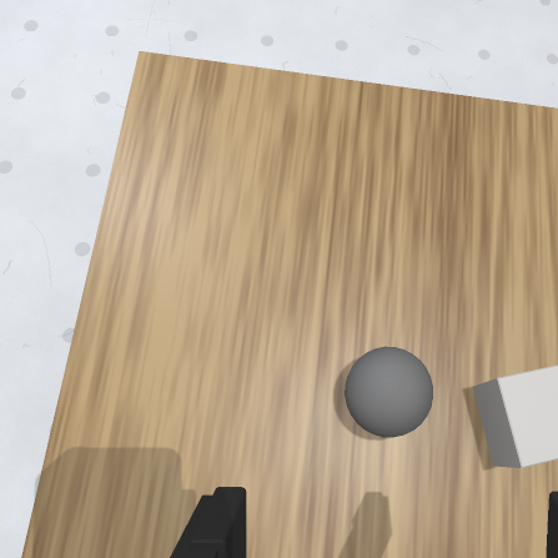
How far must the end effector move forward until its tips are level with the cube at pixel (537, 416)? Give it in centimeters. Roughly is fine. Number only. 11
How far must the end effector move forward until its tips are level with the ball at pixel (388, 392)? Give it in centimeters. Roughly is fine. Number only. 11
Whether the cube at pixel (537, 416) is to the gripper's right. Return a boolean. True
